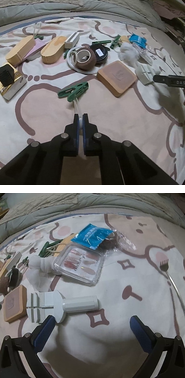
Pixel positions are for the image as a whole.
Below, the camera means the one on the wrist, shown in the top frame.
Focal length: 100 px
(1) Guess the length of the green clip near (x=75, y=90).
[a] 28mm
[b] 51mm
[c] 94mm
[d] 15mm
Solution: b
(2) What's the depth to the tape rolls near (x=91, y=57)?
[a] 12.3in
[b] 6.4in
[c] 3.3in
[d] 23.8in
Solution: b
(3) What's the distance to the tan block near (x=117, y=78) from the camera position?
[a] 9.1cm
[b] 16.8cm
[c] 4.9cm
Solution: b
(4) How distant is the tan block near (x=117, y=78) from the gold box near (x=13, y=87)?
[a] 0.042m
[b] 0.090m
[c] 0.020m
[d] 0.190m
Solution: d
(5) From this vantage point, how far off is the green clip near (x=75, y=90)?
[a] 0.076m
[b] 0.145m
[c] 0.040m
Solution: b
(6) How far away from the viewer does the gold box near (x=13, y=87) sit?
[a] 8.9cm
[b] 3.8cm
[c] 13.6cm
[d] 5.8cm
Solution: c
